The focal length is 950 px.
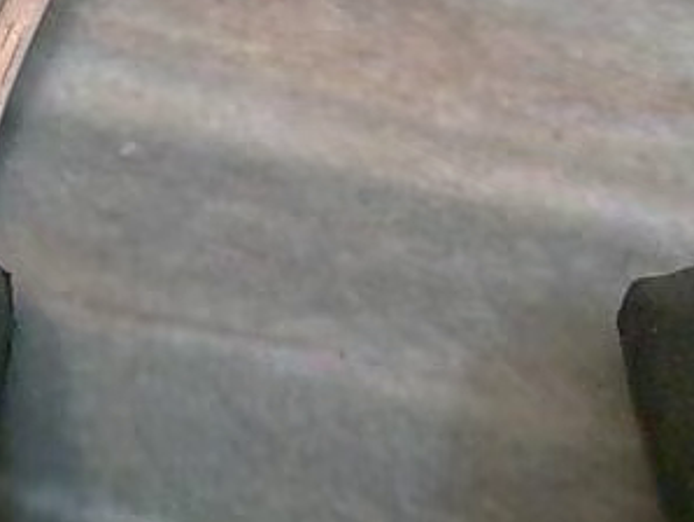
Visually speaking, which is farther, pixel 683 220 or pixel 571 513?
pixel 683 220

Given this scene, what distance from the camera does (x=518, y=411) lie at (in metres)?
0.097

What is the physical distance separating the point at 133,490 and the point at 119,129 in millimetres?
44

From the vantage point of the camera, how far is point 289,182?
0.354 feet

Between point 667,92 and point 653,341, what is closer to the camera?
point 653,341

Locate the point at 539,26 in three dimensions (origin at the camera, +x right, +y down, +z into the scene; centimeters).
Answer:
(2.5, -3.1, 12.8)

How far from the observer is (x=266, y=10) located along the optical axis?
123mm

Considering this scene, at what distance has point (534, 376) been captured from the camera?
9.9 cm

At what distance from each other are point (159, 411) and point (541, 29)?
7.3cm

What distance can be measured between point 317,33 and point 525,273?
4.1 centimetres

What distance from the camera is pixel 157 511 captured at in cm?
8.5

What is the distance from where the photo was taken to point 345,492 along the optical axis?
0.089m

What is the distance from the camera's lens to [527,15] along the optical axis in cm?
12.9

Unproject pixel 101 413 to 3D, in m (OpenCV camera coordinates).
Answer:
(-0.024, 0.015, 0.090)

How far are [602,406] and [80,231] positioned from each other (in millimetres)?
57

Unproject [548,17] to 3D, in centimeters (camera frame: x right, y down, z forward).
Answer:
(2.6, -3.2, 13.0)

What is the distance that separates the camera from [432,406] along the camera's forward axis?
3.76 inches

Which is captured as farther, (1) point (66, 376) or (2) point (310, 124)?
(2) point (310, 124)

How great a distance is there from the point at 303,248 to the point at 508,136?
0.100ft

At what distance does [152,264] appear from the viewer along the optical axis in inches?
3.92

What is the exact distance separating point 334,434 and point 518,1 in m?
0.069
